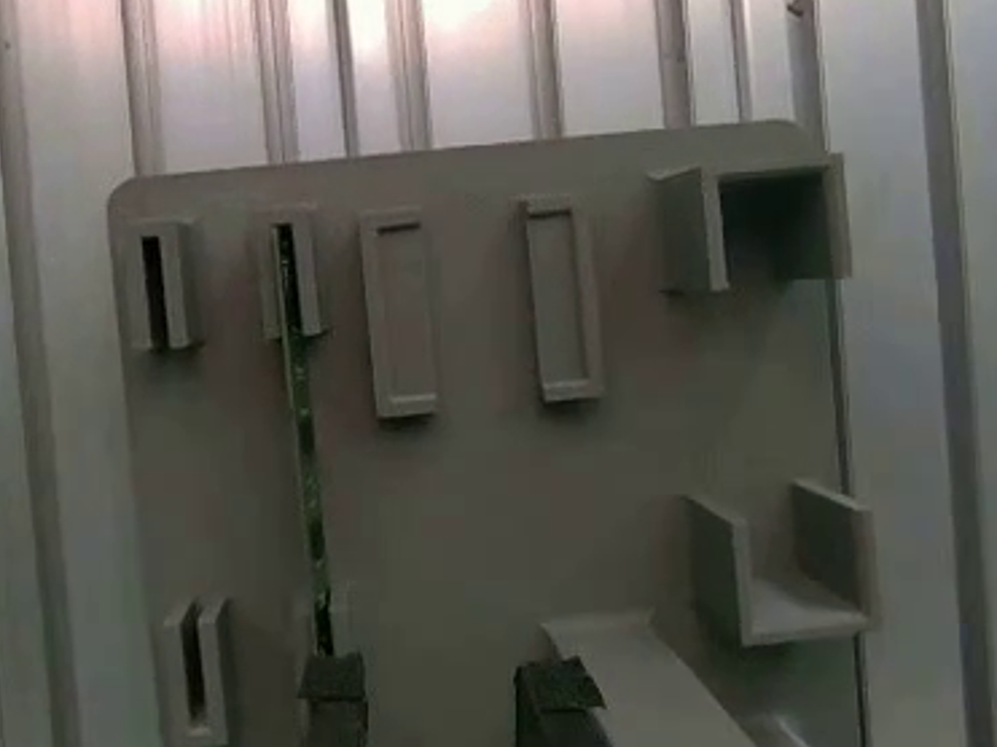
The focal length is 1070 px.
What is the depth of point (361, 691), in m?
0.143
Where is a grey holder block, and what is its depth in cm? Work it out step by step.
Position in the image: (818, 595)
Edge pixels: (691, 574), (873, 553)
Apparent size = sqrt((873 - 691)^2 + (574 - 553)^2) = 183 px
Real size ≈ 4.9 cm
Distance from the camera = focal length * real size / apparent size = 1070 * 4.9 / 183 = 28.7 cm
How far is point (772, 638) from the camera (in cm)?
27.6
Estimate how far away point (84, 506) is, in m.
0.318
